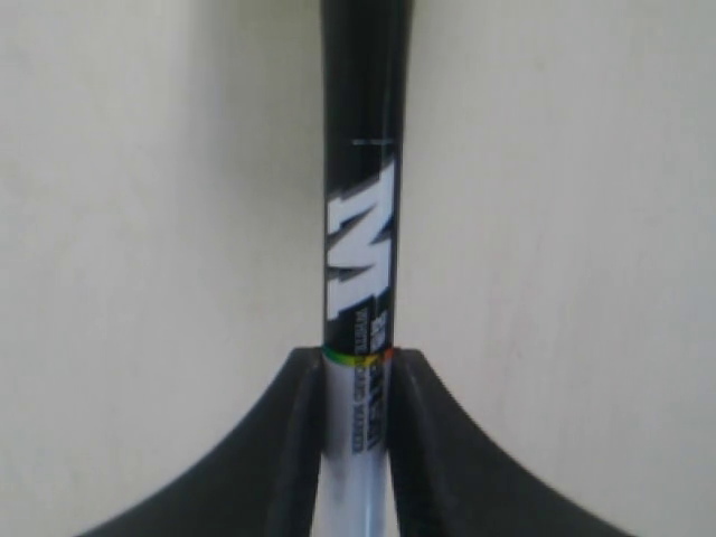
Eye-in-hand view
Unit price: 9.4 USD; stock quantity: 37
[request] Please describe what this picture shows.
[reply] A black and white marker-like object is positioned upright in the frame between two dark gripper fingers, against a plain pale surface.
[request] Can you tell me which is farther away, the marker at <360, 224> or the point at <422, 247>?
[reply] The point at <422, 247>.
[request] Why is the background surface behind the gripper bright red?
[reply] The background surface is not bright red; it is a pale, greyish white.
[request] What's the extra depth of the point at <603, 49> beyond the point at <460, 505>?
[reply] 4.5 inches.
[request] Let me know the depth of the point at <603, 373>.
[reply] 7.7 inches.
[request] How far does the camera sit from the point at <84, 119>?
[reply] 6.3 inches.
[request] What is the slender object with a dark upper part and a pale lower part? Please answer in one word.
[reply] Marker
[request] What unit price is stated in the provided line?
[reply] The stated unit price is 9.4 USD.
